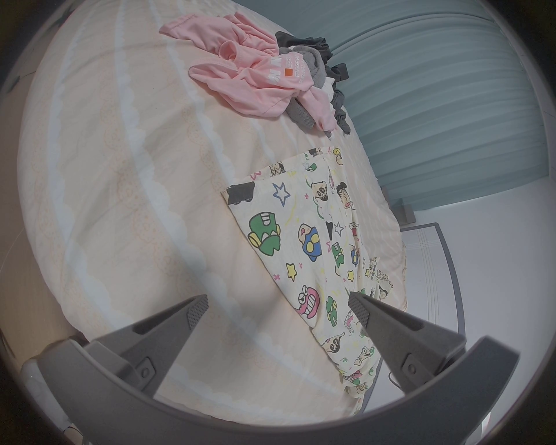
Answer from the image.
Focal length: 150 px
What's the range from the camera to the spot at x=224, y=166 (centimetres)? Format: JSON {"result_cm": 14.7}
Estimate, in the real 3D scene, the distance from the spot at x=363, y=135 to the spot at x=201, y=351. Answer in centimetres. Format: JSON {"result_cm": 164.6}
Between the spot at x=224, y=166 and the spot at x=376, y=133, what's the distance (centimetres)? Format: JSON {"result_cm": 153.1}
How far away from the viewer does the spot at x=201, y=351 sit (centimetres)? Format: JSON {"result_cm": 9.3}
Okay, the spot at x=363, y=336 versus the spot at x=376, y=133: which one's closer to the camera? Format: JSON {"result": "spot at x=363, y=336"}
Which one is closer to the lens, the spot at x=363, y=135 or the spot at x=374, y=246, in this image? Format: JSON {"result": "spot at x=374, y=246"}
